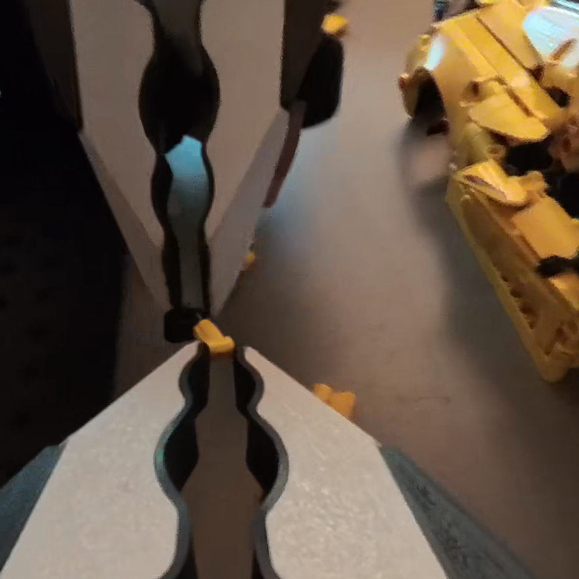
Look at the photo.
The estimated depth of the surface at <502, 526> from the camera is 0.15 m.
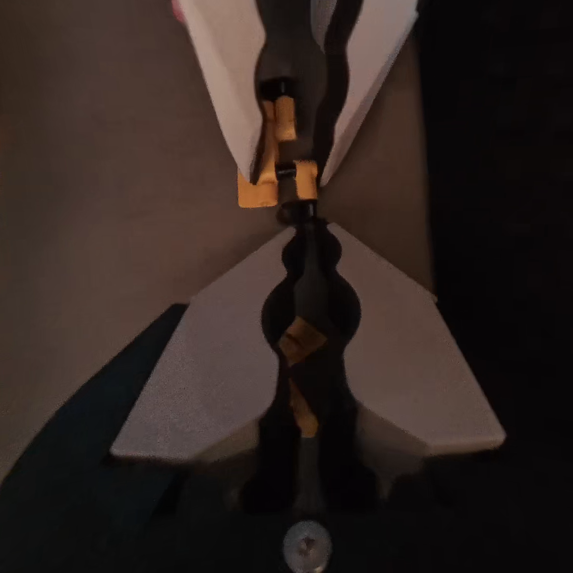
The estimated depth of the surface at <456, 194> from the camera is 0.15 m.
